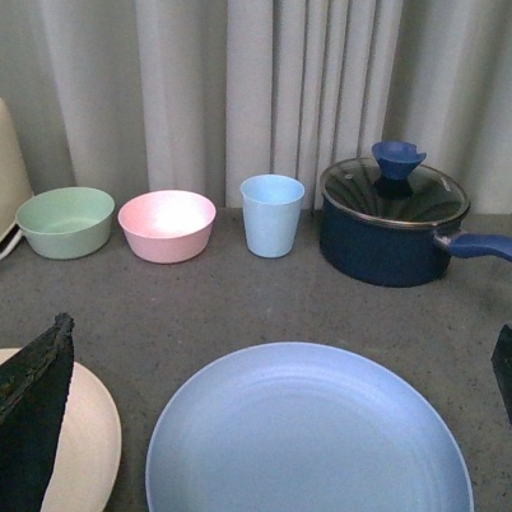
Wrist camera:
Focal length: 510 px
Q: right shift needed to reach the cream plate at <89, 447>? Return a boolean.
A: False
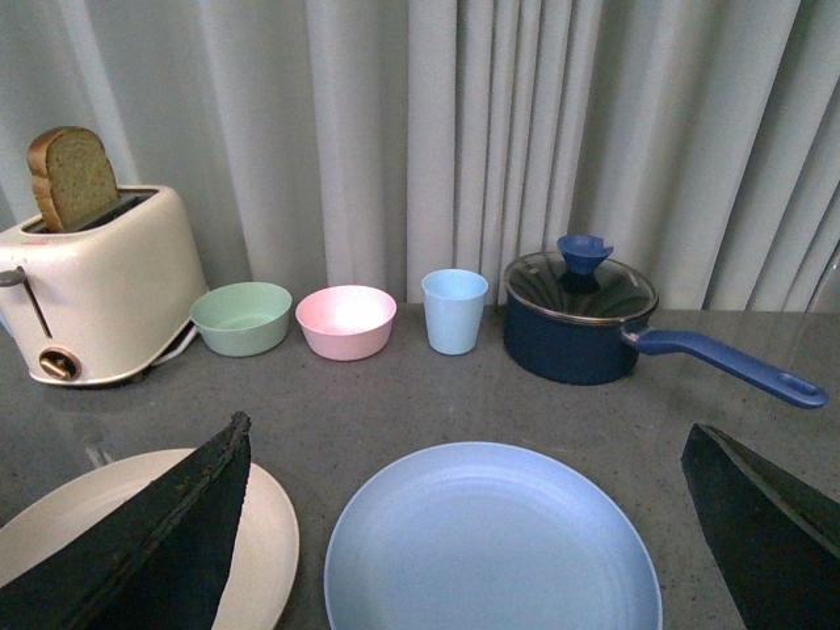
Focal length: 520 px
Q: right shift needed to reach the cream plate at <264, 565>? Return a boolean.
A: False
